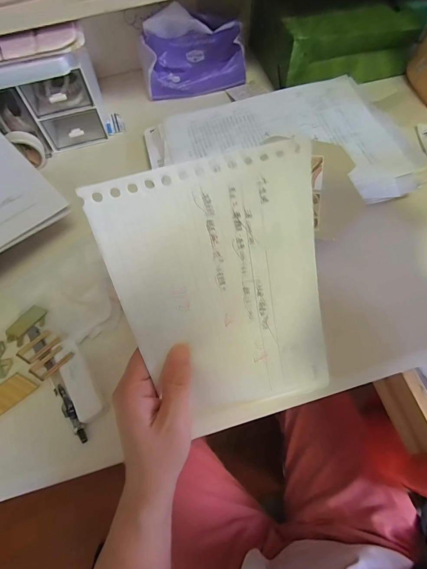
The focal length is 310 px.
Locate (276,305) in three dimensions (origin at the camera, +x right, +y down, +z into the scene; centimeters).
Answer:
(4.6, 1.5, 22.6)

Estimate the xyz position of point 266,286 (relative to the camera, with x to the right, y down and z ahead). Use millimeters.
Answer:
(37, 1, 220)

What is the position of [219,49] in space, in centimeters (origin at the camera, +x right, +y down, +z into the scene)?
(0.9, -35.3, 46.8)

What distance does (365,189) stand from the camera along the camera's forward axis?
0.353 m

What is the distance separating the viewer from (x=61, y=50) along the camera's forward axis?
34.2cm

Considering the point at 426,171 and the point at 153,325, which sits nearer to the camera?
the point at 153,325

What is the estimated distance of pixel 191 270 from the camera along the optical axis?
0.677ft

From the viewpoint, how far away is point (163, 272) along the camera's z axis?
20.2 centimetres

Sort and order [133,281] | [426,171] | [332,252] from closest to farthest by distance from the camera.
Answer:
[133,281], [332,252], [426,171]

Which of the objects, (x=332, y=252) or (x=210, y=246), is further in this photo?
(x=332, y=252)

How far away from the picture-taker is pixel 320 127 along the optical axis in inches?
15.78

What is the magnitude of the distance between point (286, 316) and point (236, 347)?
0.144 feet

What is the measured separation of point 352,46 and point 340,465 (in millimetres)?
604

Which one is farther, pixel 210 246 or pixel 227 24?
pixel 227 24

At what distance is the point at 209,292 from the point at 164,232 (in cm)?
5.3

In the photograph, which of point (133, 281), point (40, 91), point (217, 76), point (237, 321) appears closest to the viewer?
point (133, 281)

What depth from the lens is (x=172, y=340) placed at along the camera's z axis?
0.227m

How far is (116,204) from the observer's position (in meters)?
0.170

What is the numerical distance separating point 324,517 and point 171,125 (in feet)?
1.949

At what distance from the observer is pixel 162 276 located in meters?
0.203

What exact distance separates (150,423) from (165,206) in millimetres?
148

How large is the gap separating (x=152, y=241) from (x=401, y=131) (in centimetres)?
40.2

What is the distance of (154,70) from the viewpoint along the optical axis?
1.475 ft
